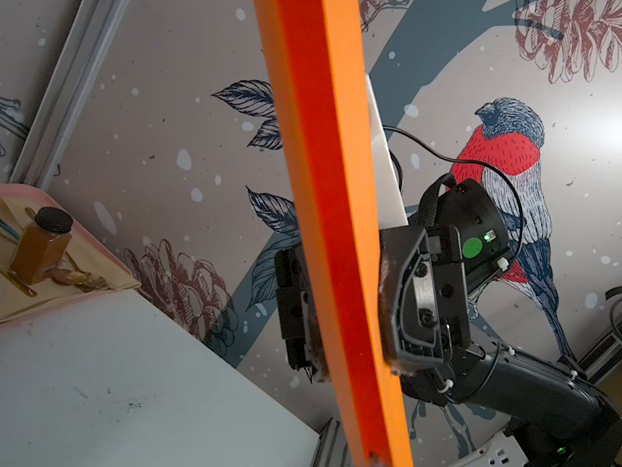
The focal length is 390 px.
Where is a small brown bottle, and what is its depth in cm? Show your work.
Pixel: (45, 237)
Opposite edges: (25, 283), (59, 209)
Apparent size = √((59 − 25)² + (283 − 209)²) = 81 px
Actual size ≈ 11.7 cm
Depth = focal length × actual size ÷ apparent size = 390 × 11.7 ÷ 81 = 56.3 cm
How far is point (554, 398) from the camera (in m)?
0.354
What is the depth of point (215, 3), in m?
0.633
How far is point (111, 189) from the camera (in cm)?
73.8
